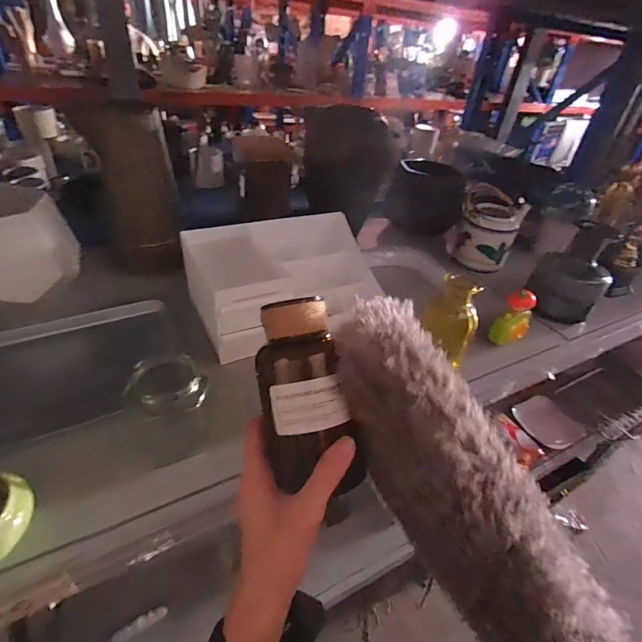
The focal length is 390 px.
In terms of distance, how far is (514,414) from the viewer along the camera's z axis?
1218mm

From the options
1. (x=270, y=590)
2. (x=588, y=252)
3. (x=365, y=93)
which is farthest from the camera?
(x=365, y=93)

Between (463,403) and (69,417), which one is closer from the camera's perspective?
(463,403)

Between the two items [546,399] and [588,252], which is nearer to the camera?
[588,252]

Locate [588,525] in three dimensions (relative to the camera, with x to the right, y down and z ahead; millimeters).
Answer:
(1054, 806, 1522)

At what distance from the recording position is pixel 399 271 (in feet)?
2.901

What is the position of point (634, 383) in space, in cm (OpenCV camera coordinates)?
(104.4, 20.7, 128.6)

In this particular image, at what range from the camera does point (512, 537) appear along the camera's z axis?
0.309m

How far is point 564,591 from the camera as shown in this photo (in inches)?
12.20

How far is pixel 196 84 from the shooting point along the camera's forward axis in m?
2.066

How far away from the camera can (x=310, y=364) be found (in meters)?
0.323

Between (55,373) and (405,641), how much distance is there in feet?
4.392

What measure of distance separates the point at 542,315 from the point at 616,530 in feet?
4.351

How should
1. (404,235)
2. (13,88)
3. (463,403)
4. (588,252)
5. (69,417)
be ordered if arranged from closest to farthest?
(463,403)
(69,417)
(588,252)
(404,235)
(13,88)

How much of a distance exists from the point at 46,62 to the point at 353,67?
5.644 ft

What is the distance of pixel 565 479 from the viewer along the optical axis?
157.1 centimetres

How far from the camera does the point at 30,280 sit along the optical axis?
55.6 cm

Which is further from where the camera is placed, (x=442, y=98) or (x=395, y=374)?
(x=442, y=98)

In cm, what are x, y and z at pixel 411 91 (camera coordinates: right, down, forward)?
(57.1, -145.1, 244.9)

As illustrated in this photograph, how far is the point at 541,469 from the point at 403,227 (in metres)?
0.787

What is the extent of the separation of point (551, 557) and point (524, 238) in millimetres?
830

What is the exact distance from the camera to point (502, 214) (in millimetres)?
766

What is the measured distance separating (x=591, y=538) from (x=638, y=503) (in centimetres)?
23.3
